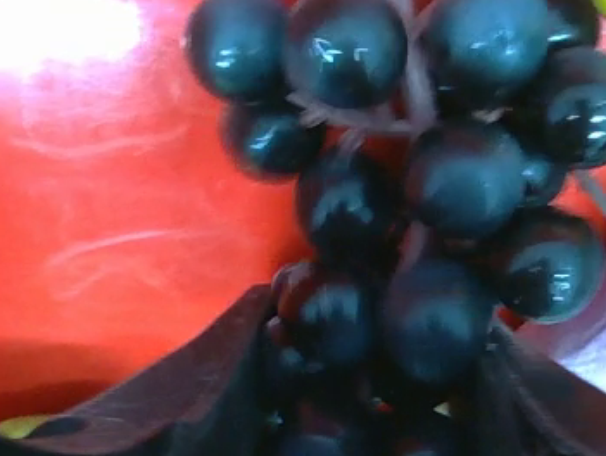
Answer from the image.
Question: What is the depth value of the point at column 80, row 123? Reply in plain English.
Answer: Relative to the camera, the point at column 80, row 123 sits at a depth of 13.7 cm.

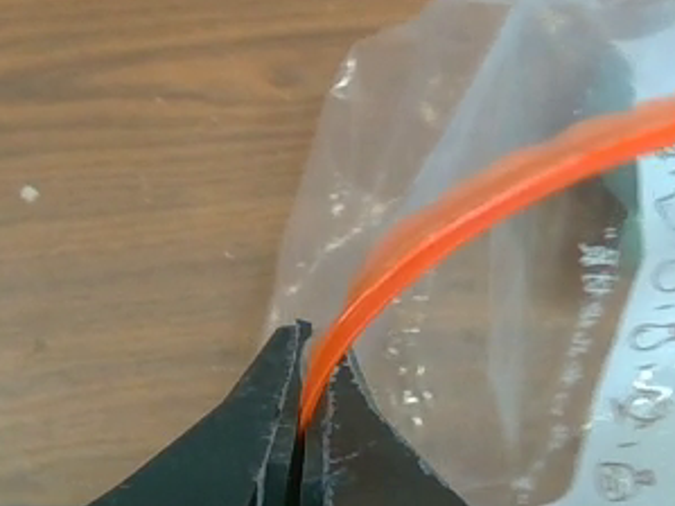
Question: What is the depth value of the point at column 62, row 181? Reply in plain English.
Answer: Relative to the camera, the point at column 62, row 181 sits at a depth of 37.7 cm.

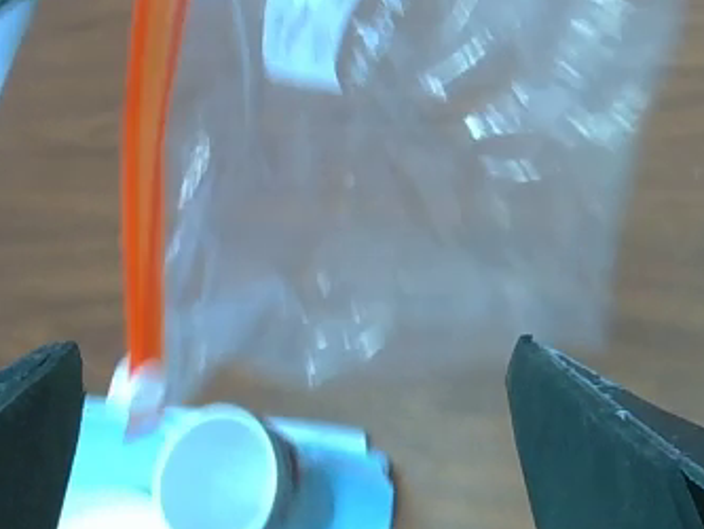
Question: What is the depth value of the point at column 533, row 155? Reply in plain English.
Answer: Relative to the camera, the point at column 533, row 155 sits at a depth of 48.2 cm.

